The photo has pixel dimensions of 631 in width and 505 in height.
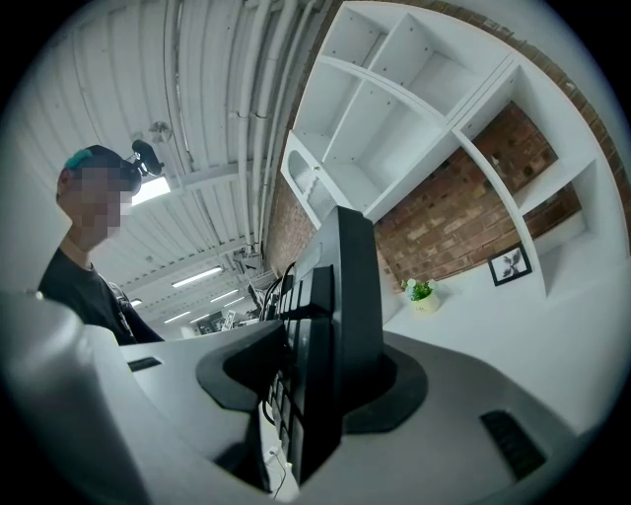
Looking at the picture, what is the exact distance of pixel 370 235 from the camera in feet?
0.286

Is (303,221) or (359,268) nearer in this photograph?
(359,268)

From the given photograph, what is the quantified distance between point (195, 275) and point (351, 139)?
3.832 meters

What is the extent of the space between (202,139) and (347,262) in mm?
2032

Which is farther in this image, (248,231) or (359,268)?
(248,231)

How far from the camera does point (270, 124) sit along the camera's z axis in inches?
45.91

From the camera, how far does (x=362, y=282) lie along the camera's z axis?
7.3cm

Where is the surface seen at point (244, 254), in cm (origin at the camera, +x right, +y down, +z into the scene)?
(-192.7, 16.5, 387.8)

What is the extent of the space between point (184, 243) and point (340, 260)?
3489 mm

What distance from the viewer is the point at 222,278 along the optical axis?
4048 mm

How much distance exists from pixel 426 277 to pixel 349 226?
86.8 cm

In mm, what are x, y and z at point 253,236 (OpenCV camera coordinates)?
(-1231, -261, 2920)

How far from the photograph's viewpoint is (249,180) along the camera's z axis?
1.700 metres

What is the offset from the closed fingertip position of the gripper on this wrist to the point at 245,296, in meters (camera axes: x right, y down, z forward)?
(-2.213, 1.496, 4.389)

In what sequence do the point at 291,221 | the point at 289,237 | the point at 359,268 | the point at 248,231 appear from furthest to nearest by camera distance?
the point at 248,231, the point at 289,237, the point at 291,221, the point at 359,268

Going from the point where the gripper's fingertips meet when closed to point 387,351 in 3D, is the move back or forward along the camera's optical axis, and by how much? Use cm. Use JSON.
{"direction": "back", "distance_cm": 4.4}

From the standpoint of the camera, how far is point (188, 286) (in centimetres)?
354.7

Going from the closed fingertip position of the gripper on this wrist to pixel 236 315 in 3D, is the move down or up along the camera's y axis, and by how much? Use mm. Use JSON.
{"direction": "down", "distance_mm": 150}

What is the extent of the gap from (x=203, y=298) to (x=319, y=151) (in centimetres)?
530.4

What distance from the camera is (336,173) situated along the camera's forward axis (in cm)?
63.2

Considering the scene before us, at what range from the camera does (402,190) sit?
0.503 metres

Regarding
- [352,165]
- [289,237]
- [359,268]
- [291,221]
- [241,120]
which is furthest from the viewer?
[289,237]

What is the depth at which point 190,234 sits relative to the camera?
2.342m

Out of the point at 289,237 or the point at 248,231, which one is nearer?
the point at 289,237

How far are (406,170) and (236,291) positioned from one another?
5155 millimetres

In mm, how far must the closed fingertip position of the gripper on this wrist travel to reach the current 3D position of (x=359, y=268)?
61

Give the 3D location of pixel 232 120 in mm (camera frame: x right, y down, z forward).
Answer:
(-873, -1368, 1175)
